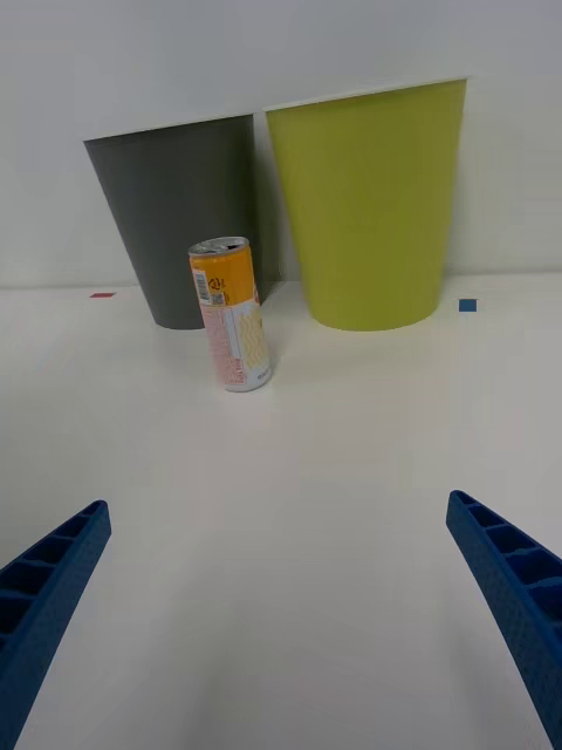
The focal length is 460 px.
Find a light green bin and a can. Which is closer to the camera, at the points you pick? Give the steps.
Light green bin: pixel (368, 202), depth ≈ 42.9 cm
Can: pixel (223, 277), depth ≈ 37.5 cm
Compare the depths: 37.5 < 42.9
Answer: can
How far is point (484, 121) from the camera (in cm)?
51.7
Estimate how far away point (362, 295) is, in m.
0.49
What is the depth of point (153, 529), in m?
0.30
